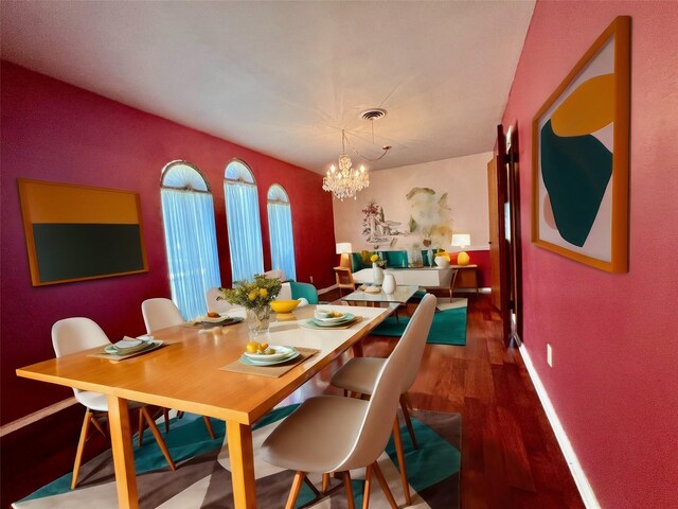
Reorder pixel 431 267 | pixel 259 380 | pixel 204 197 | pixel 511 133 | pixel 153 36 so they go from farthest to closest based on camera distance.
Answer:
pixel 431 267, pixel 204 197, pixel 511 133, pixel 153 36, pixel 259 380

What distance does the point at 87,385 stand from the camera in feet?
4.09

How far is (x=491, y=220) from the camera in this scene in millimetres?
4941

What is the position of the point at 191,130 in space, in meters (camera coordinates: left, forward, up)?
(1.84, 4.01, 1.54)

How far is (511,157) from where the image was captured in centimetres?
309

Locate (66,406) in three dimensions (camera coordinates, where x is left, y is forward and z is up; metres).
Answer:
(2.26, 2.66, -1.26)

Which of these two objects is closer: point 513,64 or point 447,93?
point 513,64

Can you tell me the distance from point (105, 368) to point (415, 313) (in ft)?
4.49

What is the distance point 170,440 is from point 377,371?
144 cm

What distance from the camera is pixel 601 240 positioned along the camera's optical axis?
3.91ft

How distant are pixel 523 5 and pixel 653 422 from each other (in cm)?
248

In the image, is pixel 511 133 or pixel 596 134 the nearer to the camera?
pixel 596 134

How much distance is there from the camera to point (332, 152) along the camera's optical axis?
5488 millimetres

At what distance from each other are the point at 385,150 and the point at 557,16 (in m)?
4.00

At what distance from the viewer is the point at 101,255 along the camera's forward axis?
2.98m

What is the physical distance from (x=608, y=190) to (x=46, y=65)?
12.2ft

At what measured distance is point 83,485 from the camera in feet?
5.65

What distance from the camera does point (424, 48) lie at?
257 cm

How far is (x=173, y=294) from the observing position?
3705 millimetres

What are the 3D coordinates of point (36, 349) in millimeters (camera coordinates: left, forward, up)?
(2382, 2537, -747)

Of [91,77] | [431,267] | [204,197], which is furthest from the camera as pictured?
[431,267]

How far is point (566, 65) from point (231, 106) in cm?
300

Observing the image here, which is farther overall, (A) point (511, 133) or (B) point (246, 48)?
(A) point (511, 133)
